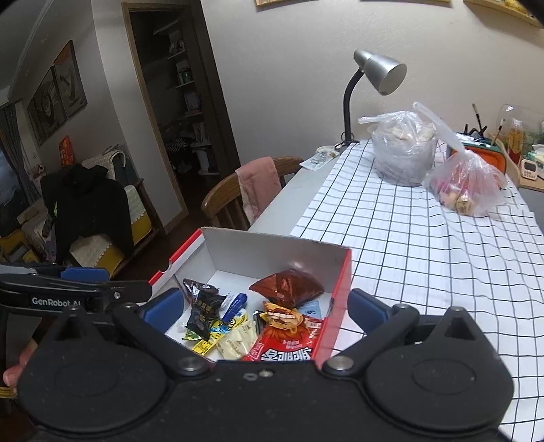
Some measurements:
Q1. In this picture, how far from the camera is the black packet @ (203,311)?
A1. 0.374 m.

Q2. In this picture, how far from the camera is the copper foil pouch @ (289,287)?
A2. 0.365 m.

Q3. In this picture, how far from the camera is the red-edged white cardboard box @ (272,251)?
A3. 0.421 m.

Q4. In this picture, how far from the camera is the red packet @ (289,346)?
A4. 0.292 m.

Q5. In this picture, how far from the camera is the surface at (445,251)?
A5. 0.421 m.

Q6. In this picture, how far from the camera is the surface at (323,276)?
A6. 0.399 m.

